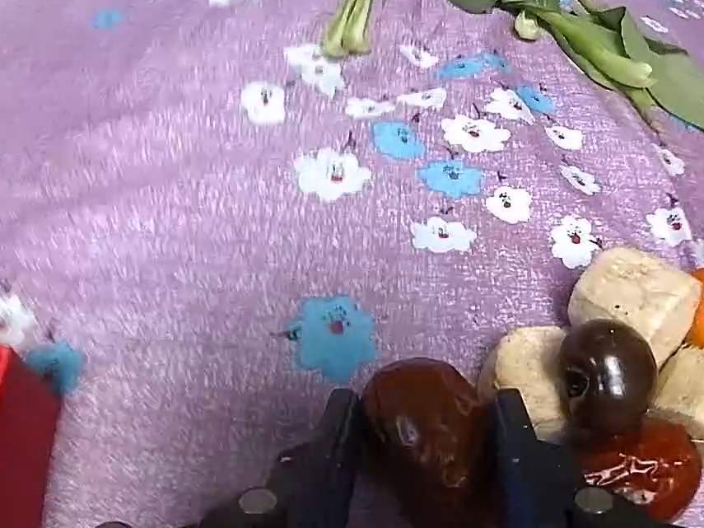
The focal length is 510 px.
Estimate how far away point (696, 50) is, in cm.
35.3
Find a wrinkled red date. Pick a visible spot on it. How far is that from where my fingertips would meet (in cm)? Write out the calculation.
Where the fingertips would meet: pixel (425, 404), depth ≈ 13.1 cm
Wrinkled red date: pixel (423, 443), depth ≈ 10.4 cm
Ahead = object depth - fingertip depth = 10.4 - 13.1 = -2.7 cm
Right of the fingertips ≈ 0.0 cm
Down from the fingertips ≈ 0.2 cm
Total distance = sqrt(ahead^2 + right^2 + down^2) = sqrt((-2.7)^2 + 0.0^2 + 0.2^2) = 2.7 cm
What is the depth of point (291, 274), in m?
0.151
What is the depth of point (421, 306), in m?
0.154
